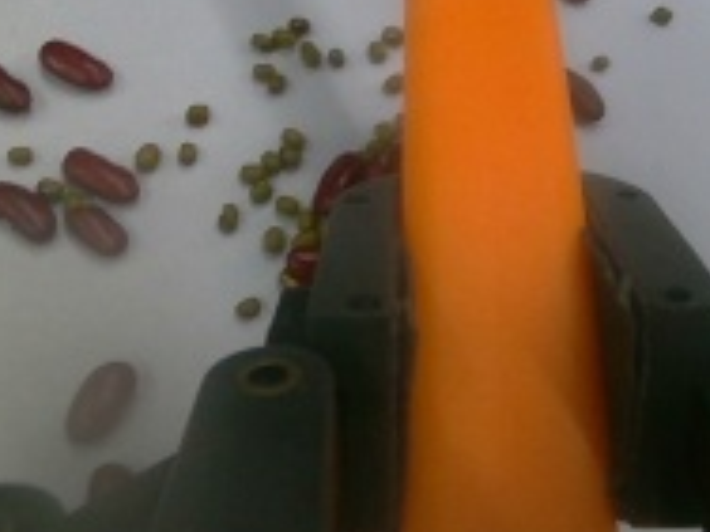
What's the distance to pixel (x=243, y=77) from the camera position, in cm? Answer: 18.3 centimeters
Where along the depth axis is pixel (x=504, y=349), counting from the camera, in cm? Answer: 8.2 centimeters
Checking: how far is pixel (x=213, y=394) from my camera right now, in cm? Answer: 7.0 centimeters
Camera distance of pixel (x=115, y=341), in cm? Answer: 15.5 centimeters
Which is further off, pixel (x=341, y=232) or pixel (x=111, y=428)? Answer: pixel (x=111, y=428)
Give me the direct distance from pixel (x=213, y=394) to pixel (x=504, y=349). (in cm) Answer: 2.9 centimeters
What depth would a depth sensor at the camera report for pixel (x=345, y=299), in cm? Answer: 7.8 centimeters
